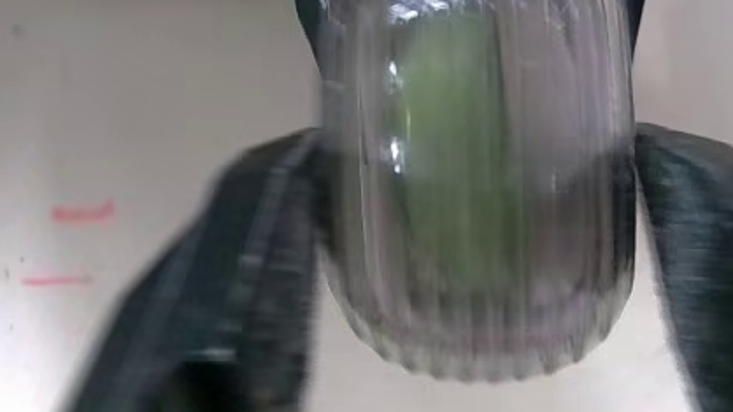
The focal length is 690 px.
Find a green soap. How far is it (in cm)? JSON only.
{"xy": [463, 200], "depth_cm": 9.1}
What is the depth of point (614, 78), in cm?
9.4
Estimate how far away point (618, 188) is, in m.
0.092
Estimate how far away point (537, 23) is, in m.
0.092
